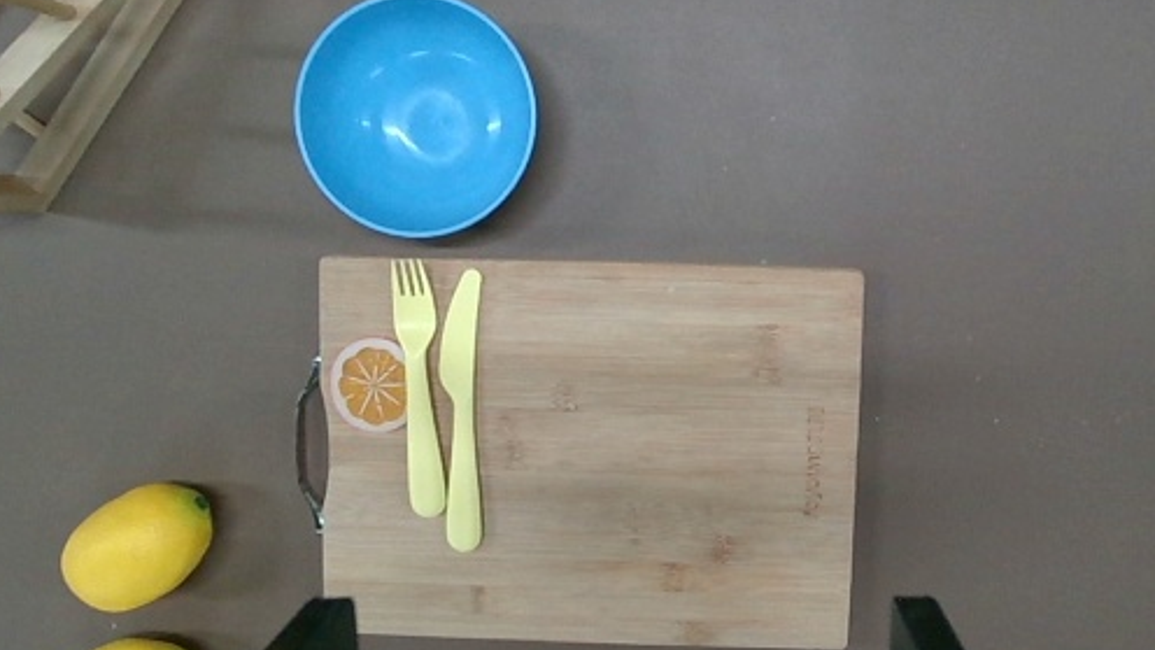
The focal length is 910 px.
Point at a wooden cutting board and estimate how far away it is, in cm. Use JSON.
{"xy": [667, 406], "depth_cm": 55.2}
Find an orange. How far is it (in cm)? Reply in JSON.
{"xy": [366, 380], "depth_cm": 55.0}
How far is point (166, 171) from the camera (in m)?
0.558
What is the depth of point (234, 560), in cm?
57.5
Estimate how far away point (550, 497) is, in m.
0.558
